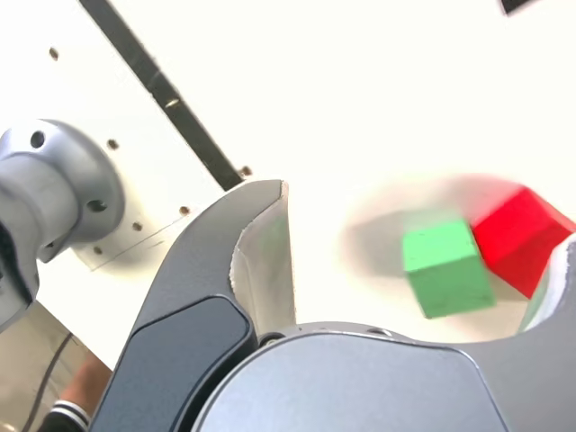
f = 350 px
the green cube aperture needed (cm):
4.0
